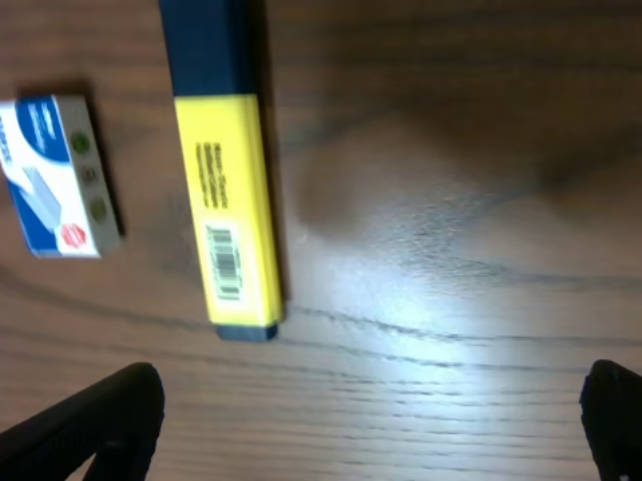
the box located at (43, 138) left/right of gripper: left
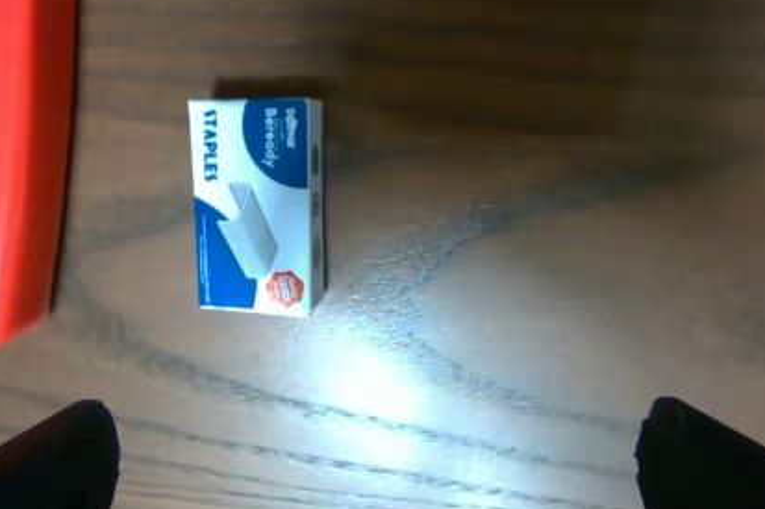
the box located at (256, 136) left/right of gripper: left
